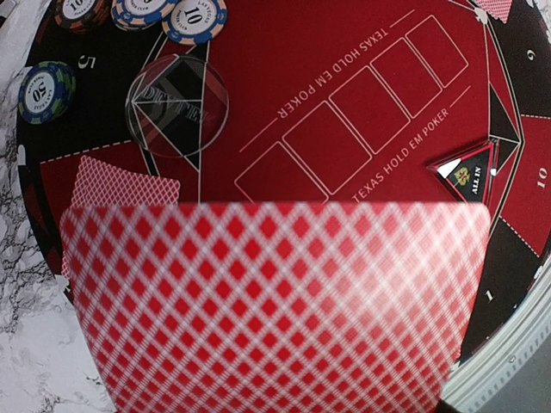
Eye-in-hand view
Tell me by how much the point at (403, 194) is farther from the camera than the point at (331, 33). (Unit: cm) roughly 2.3 centimeters
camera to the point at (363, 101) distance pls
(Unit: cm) roughly 16.4 centimeters
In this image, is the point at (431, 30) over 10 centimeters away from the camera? yes
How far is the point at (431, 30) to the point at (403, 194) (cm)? roughly 12.1 centimeters
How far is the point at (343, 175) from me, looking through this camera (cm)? roughly 17.1 centimeters
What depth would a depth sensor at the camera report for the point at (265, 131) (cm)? roughly 16.2 centimeters
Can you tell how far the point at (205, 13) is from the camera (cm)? roughly 14.2 centimeters
